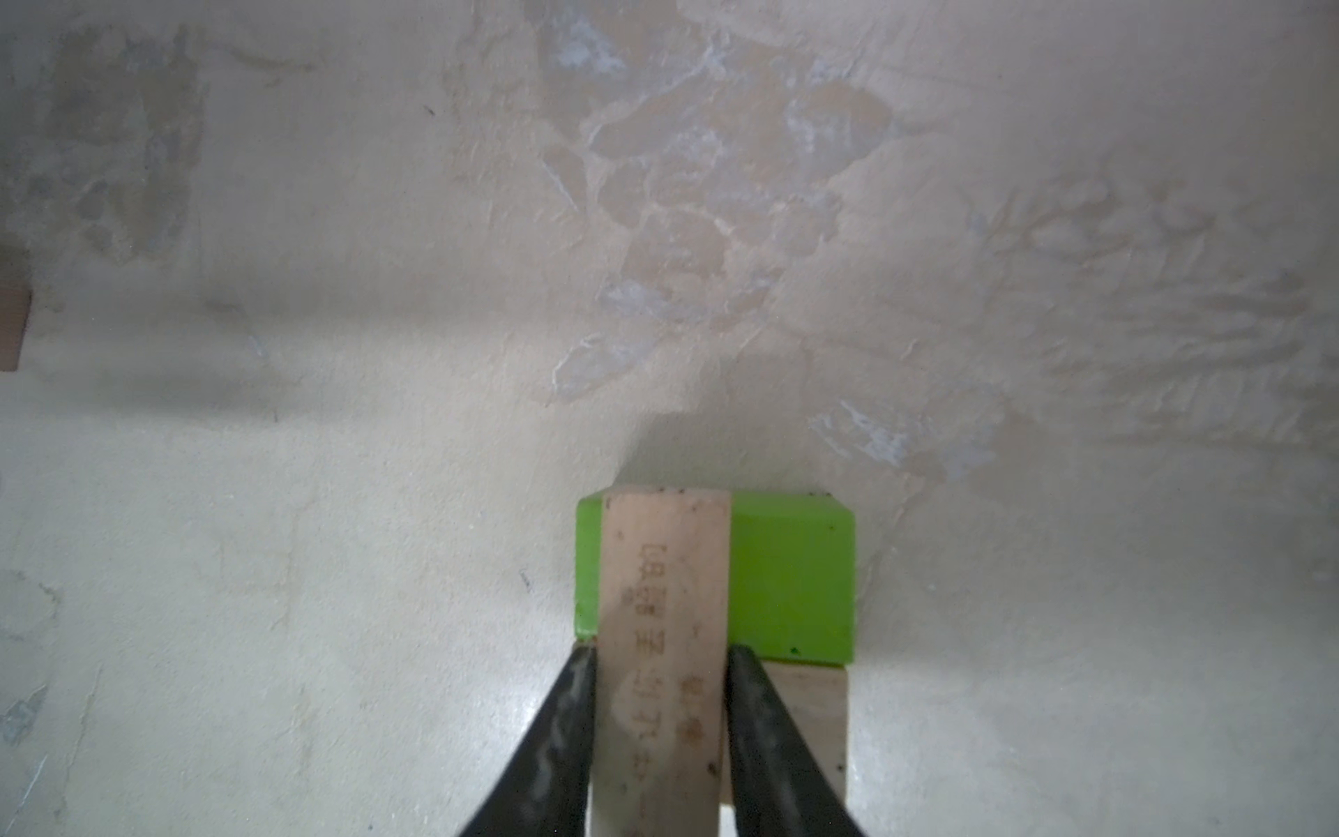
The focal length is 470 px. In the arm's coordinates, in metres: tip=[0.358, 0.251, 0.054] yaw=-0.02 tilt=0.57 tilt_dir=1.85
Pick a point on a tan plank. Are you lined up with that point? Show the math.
Tan plank: at (667, 527)
Where the gripper would land: (657, 680)
Gap right in the picture ~ 0.003 m
Gap up in the picture ~ 0.029 m
Picture right, in the arm's axes = (cos(yaw), sin(yaw)) = (cos(-0.02), sin(-0.02)) = (1.000, -0.020)
Picture up, in the arm's axes = (-sin(yaw), cos(yaw)) = (0.020, 1.000)
Move = gap right * picture right + gap up * picture up = 0.003 * (1.000, -0.020) + 0.029 * (0.020, 1.000) = (0.004, 0.029) m
Target = tip + move = (0.358, 0.251) + (0.004, 0.029) = (0.362, 0.280) m
Distance to move = sqrt(0.004**2 + 0.029**2) = 0.029 m
Lined up (within 0.02 m)? 0.029 >= 0.02, so no
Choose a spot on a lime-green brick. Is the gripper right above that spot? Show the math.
Lime-green brick: at (792, 533)
Where the gripper would land: (657, 680)
Gap right in the picture ~ 0.027 m
Gap up in the picture ~ 0.027 m
Picture right, in the arm's axes = (cos(yaw), sin(yaw)) = (cos(-0.02), sin(-0.02)) = (1.000, -0.020)
Picture up, in the arm's axes = (-sin(yaw), cos(yaw)) = (0.020, 1.000)
Move = gap right * picture right + gap up * picture up = 0.027 * (1.000, -0.020) + 0.027 * (0.020, 1.000) = (0.028, 0.026) m
Target = tip + move = (0.358, 0.251) + (0.028, 0.026) = (0.386, 0.277) m
Distance to move = sqrt(0.028**2 + 0.026**2) = 0.038 m
Lined up (within 0.02 m)? 0.038 >= 0.02, so no
